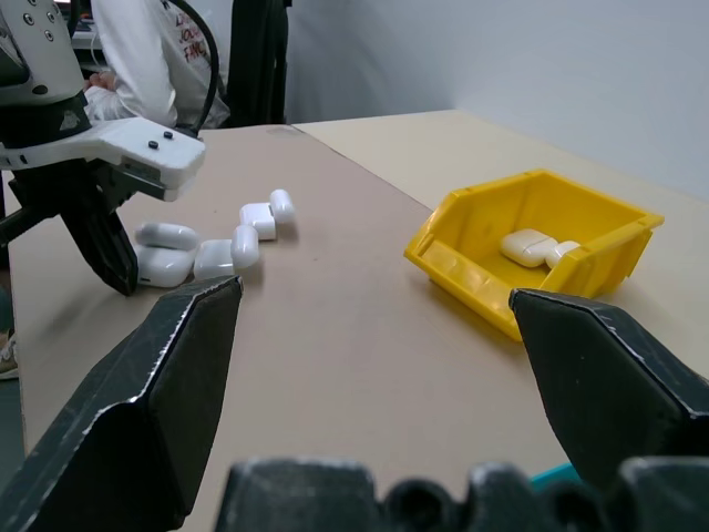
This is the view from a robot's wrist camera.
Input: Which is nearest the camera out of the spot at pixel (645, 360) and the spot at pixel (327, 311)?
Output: the spot at pixel (645, 360)
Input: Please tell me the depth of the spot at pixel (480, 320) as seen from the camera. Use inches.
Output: roughly 13.1 inches
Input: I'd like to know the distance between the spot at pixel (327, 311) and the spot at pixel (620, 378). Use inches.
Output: roughly 10.6 inches
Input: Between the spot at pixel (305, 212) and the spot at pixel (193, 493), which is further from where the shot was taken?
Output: the spot at pixel (305, 212)
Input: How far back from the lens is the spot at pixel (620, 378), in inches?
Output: roughly 2.6 inches
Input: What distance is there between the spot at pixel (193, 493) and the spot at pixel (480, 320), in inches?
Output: roughly 11.5 inches
